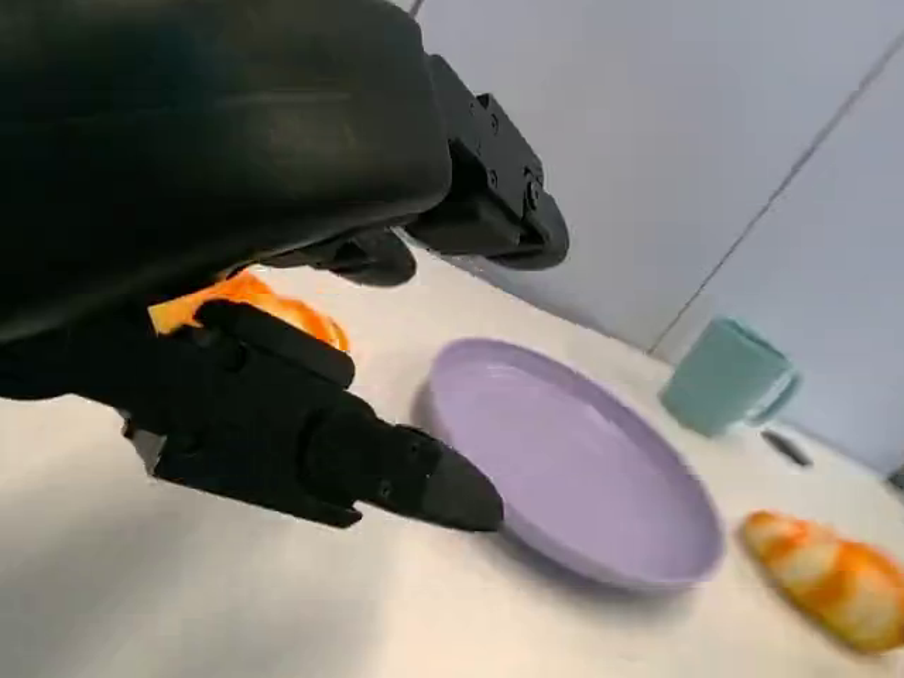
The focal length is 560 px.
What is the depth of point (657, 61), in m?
0.459
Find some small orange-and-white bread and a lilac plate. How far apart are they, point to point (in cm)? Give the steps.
Small orange-and-white bread: at (839, 579), depth ≈ 31.7 cm
Lilac plate: at (601, 495), depth ≈ 32.4 cm
Gap across the image ≈ 14.5 cm
Depth gap = 32.4 - 31.7 = 0.7 cm
Straight-line distance = √(gap across the image² + depth gap²) = √(14.5² + 0.7²) = 14.5 cm
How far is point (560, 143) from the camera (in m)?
0.500
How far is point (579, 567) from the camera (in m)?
0.246
